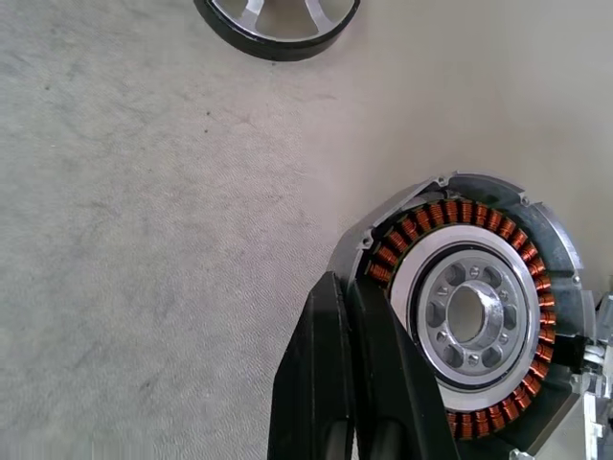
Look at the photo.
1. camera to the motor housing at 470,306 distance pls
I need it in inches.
4.5 inches
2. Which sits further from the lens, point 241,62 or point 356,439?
Point 241,62
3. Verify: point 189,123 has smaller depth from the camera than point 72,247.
No
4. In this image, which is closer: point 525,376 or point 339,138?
Point 525,376
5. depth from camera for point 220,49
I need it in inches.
6.9 inches
